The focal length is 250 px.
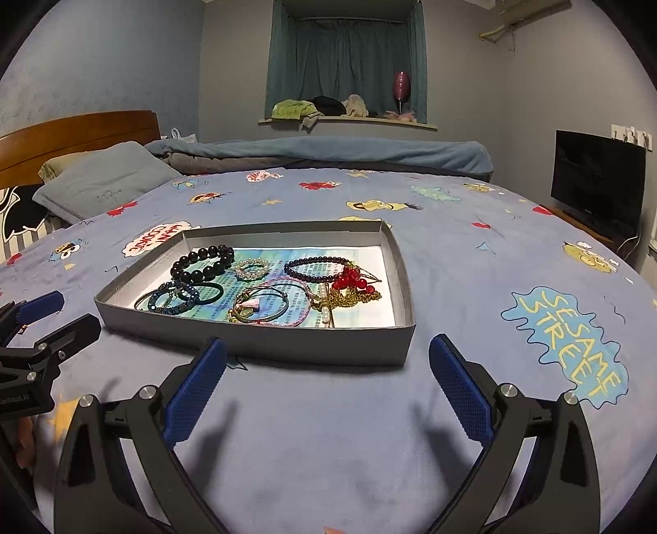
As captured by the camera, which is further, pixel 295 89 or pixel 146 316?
pixel 295 89

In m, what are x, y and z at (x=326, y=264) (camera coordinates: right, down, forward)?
(0.001, -0.005, 0.287)

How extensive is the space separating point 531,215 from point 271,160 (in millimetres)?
1054

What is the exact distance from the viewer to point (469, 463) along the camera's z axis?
0.08m

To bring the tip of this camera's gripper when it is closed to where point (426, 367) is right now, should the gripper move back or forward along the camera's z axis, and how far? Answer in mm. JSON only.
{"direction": "forward", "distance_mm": 20}

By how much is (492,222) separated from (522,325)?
1.077 feet

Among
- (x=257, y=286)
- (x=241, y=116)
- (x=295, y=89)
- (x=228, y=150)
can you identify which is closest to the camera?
(x=257, y=286)

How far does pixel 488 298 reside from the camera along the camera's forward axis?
21.1cm

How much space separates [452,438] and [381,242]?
0.24m

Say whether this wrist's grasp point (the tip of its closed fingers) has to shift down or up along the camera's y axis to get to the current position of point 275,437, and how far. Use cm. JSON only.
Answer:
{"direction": "down", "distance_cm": 5.2}

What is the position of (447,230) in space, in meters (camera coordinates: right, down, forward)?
(0.202, -0.064, 0.382)

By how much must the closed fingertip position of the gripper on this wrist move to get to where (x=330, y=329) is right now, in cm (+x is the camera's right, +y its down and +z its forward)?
(0.2, -0.2, 1.4)

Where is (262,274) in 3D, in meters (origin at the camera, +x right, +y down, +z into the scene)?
(-0.069, 0.006, 0.272)

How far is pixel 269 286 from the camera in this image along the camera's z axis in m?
0.25

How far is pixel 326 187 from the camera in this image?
707mm

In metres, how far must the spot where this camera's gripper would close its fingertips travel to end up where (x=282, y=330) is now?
0.03

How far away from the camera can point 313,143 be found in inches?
42.54

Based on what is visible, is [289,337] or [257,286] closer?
[289,337]

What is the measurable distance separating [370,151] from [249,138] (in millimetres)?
1565

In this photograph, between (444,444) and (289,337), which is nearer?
(444,444)

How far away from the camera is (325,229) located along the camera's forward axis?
1.038 ft

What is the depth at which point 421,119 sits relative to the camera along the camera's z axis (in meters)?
1.90

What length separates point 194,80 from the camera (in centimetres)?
169.8

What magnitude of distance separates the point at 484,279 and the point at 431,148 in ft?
3.28

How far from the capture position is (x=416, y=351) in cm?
16.3

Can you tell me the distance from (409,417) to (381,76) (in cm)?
309.7

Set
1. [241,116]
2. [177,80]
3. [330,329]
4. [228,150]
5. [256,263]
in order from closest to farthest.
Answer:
[330,329] → [256,263] → [228,150] → [177,80] → [241,116]
